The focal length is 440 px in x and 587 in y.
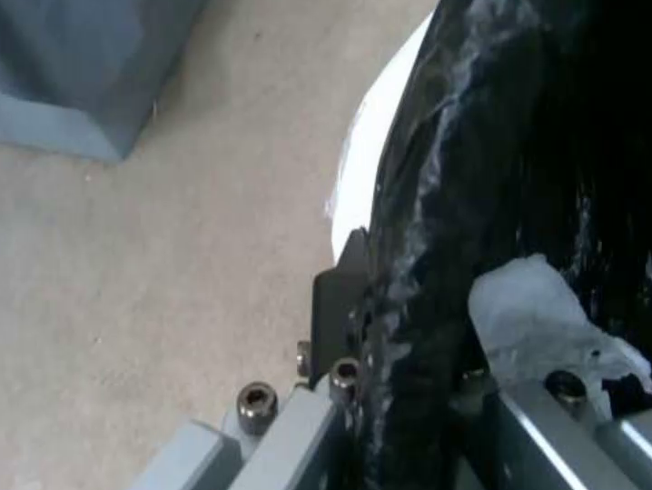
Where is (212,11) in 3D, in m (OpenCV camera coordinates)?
(-0.188, -0.288, 0.738)

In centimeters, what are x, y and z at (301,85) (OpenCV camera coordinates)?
(-3.4, -16.5, 62.1)

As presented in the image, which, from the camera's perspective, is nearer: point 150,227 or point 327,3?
point 150,227

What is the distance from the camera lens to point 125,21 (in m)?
0.497

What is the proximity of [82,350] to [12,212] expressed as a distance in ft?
0.873

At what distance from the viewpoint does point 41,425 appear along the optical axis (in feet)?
1.719

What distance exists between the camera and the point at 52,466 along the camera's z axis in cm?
49.8

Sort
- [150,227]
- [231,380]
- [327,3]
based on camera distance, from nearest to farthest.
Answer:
[231,380]
[150,227]
[327,3]

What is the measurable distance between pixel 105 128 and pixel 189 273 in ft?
0.670

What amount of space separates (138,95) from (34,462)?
1.276 feet

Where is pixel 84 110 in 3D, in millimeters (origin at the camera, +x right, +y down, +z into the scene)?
(-302, -126, 552)

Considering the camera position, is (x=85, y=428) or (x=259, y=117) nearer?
(x=85, y=428)

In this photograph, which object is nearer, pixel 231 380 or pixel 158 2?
pixel 231 380

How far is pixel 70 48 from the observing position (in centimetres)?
48.8

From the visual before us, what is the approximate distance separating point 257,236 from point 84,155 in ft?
1.068

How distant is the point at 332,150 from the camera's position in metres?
0.562

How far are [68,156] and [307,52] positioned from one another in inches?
15.61

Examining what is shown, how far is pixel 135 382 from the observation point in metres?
0.511

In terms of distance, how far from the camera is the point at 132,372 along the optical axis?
1.699ft

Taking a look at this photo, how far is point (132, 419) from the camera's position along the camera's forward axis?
1.619 ft

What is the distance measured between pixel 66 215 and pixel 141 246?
0.154 meters

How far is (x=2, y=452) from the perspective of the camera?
0.523 m

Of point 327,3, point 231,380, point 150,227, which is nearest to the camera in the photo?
point 231,380
